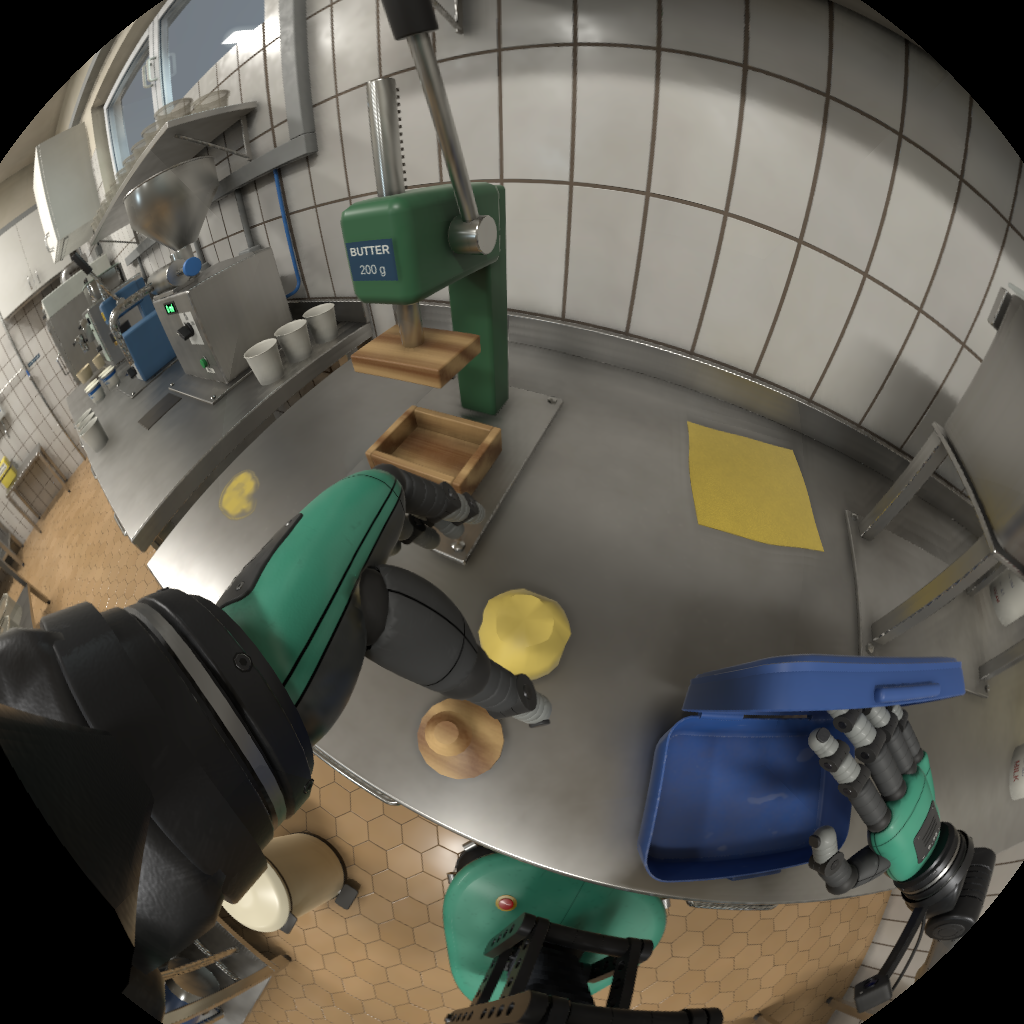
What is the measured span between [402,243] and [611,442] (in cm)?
35.8

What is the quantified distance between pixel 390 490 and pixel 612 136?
0.58 m

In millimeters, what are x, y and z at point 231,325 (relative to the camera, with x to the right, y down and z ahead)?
(-598, -398, 568)

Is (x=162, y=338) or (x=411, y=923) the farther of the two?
(x=162, y=338)

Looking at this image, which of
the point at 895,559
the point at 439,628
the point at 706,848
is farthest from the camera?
the point at 895,559

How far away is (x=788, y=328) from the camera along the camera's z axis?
419mm

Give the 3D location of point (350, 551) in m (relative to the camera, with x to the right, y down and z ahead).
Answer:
(-0.042, 0.010, 0.091)

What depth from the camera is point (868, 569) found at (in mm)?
338

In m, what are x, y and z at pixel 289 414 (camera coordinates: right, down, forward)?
(-0.379, -0.166, 0.544)

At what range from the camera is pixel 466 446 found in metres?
0.45

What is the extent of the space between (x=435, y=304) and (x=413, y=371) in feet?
1.54

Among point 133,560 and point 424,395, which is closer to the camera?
point 424,395

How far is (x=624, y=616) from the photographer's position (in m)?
0.34

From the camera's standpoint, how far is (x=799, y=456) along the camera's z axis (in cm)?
47.8

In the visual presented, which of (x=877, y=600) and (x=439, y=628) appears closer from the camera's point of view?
(x=439, y=628)

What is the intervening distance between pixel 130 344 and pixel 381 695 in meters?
1.29

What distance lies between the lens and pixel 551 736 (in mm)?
270

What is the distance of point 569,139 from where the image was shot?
34.4 cm

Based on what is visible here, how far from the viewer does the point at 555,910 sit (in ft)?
1.59

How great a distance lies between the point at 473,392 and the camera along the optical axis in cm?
48.2

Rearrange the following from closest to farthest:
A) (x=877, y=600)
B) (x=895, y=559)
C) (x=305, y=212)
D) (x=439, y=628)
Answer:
(x=439, y=628) < (x=877, y=600) < (x=895, y=559) < (x=305, y=212)

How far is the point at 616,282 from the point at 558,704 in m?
0.59

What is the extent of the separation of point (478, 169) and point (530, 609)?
2.142 ft
